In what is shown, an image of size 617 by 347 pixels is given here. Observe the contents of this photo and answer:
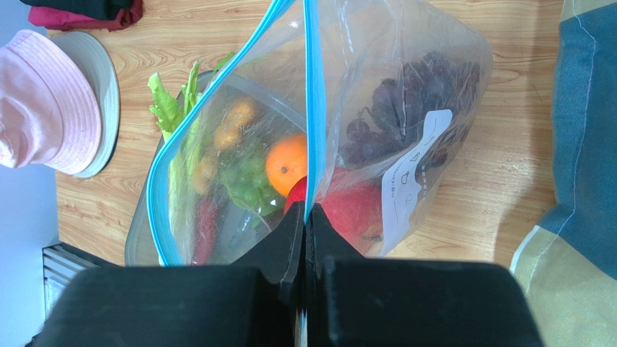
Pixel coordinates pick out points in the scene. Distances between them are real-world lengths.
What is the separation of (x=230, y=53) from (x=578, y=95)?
377mm

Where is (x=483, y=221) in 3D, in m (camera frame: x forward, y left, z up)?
(0.312, -0.181, -0.049)

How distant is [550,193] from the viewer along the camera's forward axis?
0.28 meters

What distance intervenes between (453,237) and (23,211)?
0.85 m

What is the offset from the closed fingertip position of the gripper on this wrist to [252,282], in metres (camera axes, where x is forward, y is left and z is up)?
(-0.111, 0.006, 0.004)

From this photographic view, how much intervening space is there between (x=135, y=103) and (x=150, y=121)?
47mm

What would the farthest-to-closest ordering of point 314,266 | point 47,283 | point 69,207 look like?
point 47,283 > point 69,207 > point 314,266

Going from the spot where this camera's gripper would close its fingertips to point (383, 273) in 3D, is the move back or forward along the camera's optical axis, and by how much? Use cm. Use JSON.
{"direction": "back", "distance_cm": 11.6}

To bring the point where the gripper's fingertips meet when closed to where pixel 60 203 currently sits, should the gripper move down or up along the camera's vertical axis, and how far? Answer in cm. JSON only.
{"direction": "down", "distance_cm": 5.0}

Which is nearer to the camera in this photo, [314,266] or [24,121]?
[314,266]

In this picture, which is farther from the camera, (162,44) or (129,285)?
(162,44)

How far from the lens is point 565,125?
0.729ft

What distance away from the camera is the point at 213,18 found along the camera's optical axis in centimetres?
43.1

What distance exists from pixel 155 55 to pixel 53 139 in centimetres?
21.9

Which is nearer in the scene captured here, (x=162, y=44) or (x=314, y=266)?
(x=314, y=266)

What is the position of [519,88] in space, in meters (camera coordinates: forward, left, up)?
(0.286, -0.200, 0.078)

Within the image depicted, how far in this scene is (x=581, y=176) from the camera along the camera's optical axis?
0.21 m

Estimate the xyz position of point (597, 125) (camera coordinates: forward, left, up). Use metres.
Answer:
(0.201, -0.191, 0.031)

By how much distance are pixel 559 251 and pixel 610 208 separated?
0.169ft

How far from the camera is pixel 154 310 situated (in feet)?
0.10

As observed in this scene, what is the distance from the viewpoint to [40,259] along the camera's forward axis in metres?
0.74

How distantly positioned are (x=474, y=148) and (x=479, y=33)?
4.34 inches

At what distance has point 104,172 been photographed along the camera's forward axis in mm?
585

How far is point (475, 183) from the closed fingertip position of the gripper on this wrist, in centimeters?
23.7

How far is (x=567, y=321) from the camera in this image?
0.20 meters

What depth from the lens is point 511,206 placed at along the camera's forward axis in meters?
0.30

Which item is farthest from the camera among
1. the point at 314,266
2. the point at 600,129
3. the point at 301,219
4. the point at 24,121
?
the point at 24,121
